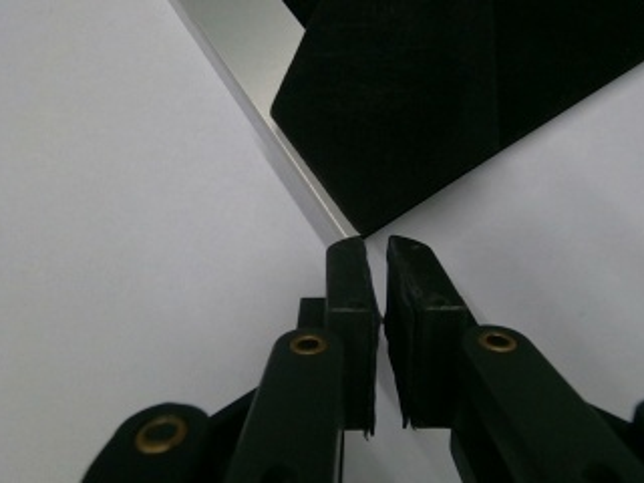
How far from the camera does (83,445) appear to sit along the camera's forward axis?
0.384ft

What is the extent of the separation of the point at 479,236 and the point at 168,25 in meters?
0.130

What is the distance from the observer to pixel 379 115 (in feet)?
0.444

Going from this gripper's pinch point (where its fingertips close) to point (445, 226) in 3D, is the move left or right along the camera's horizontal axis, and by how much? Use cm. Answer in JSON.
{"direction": "right", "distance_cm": 2.4}

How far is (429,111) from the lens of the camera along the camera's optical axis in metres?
0.135

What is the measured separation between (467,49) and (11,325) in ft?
0.531

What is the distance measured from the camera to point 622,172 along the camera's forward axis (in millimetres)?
130

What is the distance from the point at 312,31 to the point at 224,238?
76 mm

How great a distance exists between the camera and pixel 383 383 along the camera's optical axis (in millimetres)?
97

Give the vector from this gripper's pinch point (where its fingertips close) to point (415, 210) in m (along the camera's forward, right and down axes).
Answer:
(0.019, 0.015, -0.016)

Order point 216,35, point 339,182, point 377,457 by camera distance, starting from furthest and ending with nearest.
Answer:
point 216,35, point 339,182, point 377,457

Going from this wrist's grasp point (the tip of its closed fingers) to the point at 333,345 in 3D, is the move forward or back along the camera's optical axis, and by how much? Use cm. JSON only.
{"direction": "back", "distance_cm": 4.3}

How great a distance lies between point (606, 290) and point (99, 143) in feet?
0.528

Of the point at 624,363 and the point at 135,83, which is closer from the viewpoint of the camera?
the point at 624,363

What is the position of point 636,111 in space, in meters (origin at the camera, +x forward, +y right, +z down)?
(0.136, 0.101, -0.042)

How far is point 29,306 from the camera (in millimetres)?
129

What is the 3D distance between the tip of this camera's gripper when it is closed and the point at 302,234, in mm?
28

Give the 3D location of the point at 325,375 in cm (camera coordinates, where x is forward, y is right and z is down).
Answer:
(6.2, 0.1, 1.9)

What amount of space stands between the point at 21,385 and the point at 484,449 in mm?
123

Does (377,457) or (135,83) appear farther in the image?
(135,83)

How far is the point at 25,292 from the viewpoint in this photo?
0.428ft

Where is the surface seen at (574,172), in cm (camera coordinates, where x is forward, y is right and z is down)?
(13.1, 7.8, -2.1)

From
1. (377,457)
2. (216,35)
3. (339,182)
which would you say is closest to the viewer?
(377,457)

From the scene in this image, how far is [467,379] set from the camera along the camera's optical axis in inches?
2.51

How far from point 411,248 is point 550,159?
71mm

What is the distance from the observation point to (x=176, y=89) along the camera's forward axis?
0.148m

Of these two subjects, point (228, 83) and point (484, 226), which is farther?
point (228, 83)
